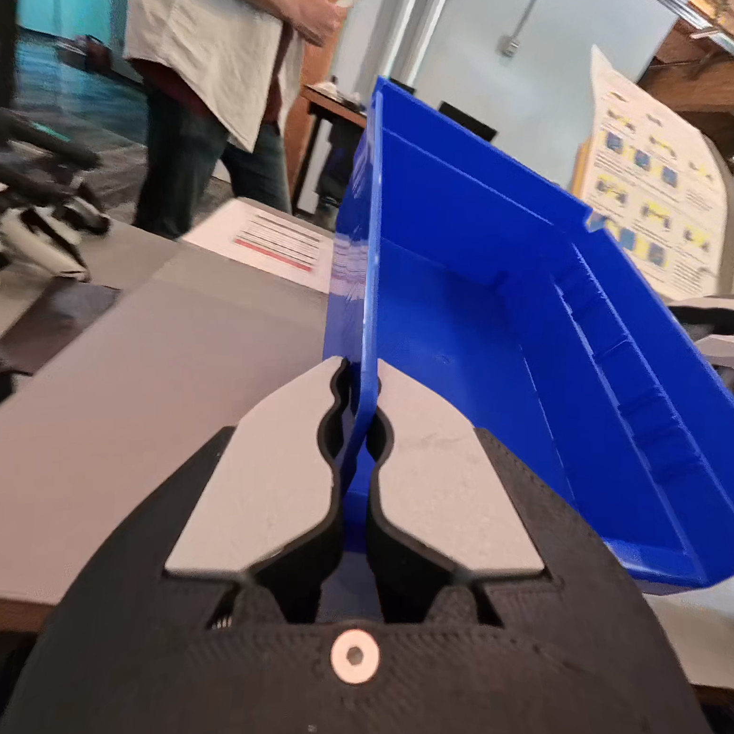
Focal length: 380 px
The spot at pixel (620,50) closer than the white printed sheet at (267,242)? no
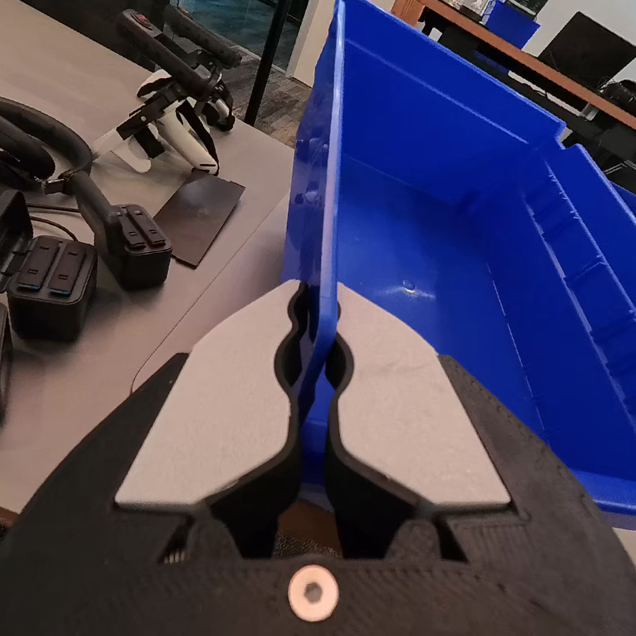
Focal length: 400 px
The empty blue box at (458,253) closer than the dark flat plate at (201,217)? yes
